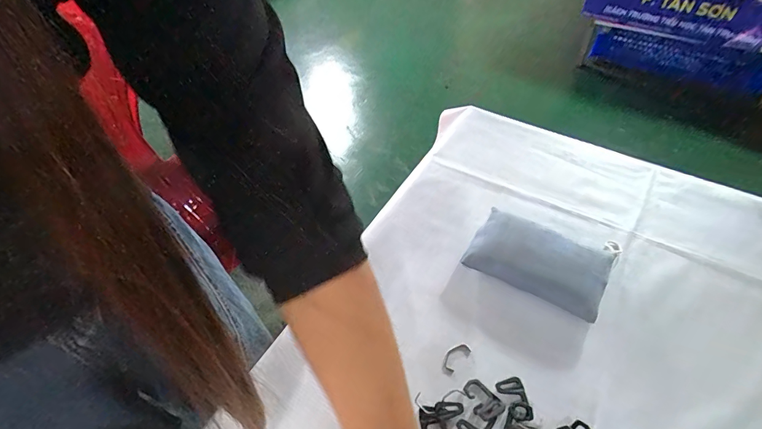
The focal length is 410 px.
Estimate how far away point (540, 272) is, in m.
0.503
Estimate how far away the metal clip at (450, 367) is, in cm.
46.1
